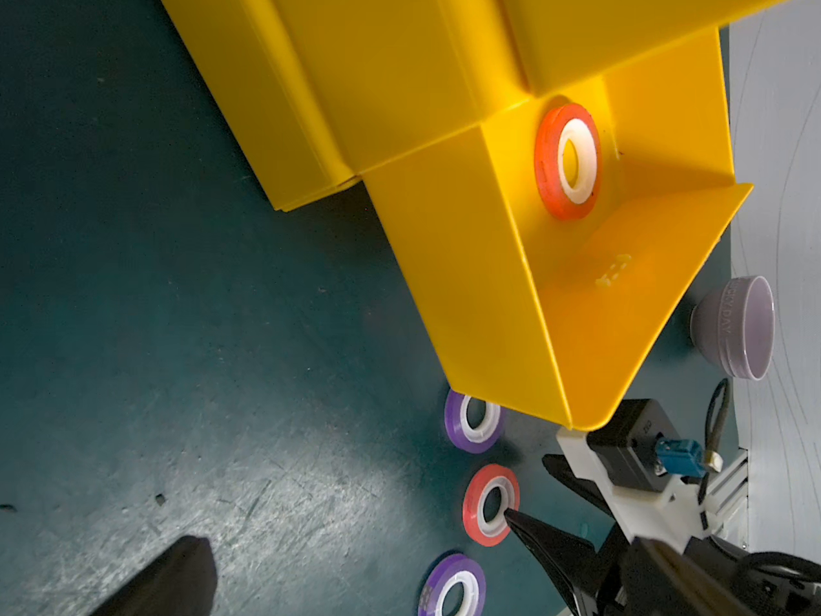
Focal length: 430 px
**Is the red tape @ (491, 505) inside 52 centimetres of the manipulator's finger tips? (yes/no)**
yes

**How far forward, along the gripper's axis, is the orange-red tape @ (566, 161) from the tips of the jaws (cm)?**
19.3 centimetres

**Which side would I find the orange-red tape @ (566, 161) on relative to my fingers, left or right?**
right

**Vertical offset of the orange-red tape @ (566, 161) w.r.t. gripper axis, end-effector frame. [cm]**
up 5.2 centimetres

